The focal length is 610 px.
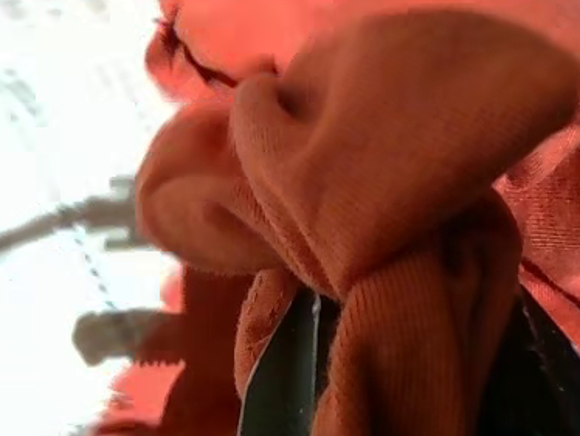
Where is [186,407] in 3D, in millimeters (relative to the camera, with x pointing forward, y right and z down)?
(166, -27, 50)

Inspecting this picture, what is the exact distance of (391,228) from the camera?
0.077 meters

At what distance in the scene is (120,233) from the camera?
0.188 m

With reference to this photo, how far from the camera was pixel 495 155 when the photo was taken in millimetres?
76

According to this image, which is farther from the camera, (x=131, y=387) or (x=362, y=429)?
(x=131, y=387)

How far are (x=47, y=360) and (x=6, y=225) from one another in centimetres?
4.1

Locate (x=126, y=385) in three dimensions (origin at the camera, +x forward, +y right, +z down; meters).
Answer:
(0.175, -0.045, 0.047)

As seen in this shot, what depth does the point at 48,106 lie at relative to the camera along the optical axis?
189 mm

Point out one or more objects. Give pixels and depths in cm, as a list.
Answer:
- red garment [427,208]: 7.6 cm

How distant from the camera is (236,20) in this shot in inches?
5.88

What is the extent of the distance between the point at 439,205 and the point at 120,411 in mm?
129

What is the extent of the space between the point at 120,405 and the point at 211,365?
2.9 centimetres

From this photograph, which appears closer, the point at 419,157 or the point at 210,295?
the point at 419,157

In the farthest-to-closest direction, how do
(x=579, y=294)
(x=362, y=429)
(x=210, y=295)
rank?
(x=210, y=295), (x=579, y=294), (x=362, y=429)

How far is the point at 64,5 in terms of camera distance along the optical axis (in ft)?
0.565

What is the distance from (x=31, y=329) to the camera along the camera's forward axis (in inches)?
7.05

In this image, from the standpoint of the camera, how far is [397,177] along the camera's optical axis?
7.8 centimetres
